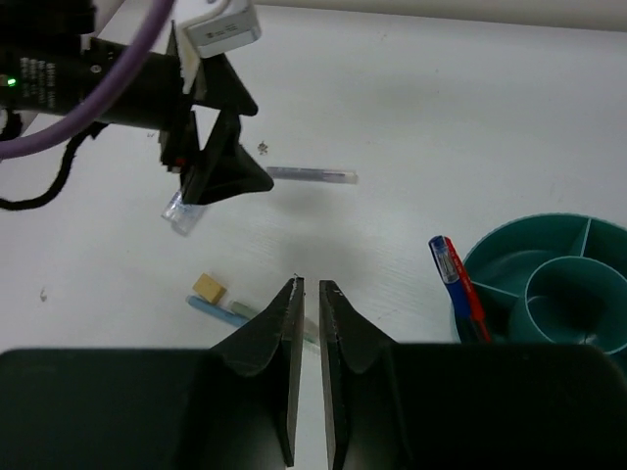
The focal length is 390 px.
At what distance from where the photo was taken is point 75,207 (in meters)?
0.57

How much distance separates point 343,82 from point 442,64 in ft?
0.42

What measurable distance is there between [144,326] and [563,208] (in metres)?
0.47

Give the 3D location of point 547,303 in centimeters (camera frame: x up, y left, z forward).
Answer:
(-5.8, -19.8, 32.0)

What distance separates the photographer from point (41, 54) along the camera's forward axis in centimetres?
23.2

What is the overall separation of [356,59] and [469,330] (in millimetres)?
404

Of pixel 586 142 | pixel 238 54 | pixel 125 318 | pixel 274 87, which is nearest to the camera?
pixel 586 142

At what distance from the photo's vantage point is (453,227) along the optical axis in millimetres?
397

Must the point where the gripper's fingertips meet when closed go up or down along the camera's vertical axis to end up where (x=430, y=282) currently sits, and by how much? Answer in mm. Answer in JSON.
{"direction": "down", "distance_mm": 28}

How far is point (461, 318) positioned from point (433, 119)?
27.0 cm

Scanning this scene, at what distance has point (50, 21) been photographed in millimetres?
225

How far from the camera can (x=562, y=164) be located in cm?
39.1

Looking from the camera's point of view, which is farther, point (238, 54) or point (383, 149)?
point (238, 54)

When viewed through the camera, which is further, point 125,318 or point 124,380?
point 125,318

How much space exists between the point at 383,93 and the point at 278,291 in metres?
0.28

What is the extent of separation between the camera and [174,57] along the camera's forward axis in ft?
0.90

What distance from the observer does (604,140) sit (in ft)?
1.28

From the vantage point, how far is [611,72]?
0.42m

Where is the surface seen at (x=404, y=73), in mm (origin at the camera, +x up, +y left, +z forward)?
(207, -122, 498)

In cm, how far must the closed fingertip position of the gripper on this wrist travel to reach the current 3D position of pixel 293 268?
28.1

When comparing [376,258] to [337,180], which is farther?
[337,180]

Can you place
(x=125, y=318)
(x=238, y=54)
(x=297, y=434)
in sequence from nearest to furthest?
1. (x=297, y=434)
2. (x=125, y=318)
3. (x=238, y=54)

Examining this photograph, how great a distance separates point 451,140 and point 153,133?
0.43 meters

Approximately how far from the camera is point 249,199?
48.5 centimetres

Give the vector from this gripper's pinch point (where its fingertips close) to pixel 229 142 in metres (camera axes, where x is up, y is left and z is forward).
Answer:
(0.086, 0.057, 0.126)

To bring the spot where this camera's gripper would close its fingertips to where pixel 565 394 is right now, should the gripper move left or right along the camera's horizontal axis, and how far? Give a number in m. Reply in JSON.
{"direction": "right", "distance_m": 0.021}

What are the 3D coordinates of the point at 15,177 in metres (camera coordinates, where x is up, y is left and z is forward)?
(0.093, 0.495, 0.640)
